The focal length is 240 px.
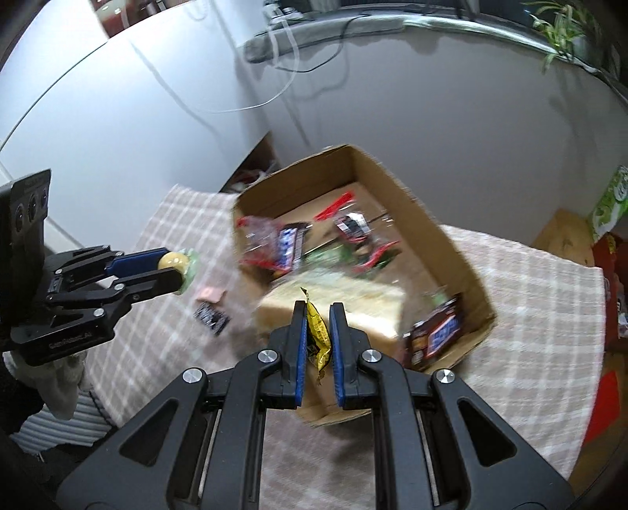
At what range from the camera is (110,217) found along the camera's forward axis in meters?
0.357

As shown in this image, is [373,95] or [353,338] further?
[373,95]

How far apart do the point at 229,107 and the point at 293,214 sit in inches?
18.57

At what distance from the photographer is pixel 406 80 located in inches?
16.67

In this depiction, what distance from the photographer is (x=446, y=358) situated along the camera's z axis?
155 millimetres

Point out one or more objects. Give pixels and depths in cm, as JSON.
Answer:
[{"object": "black packet", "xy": [211, 320], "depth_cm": 26.2}, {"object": "pink packet", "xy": [211, 293], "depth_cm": 28.0}, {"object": "yellow snack packet", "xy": [316, 336], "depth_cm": 11.5}]

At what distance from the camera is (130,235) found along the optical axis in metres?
0.411

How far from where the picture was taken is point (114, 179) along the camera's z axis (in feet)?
1.129

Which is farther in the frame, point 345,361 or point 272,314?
point 272,314

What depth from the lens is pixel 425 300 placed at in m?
0.214

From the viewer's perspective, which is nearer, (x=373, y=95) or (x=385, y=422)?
(x=385, y=422)

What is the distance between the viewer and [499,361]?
16.3cm

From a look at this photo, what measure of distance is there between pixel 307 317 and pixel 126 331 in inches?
14.61

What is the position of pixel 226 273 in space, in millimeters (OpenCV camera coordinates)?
(-116, 33, 302)

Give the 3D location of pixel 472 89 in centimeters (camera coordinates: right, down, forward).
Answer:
(34.2, -34.6, 35.6)

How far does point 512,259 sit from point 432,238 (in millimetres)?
119

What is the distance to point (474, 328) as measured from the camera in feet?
0.559

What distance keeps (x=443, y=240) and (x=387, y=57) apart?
463 millimetres
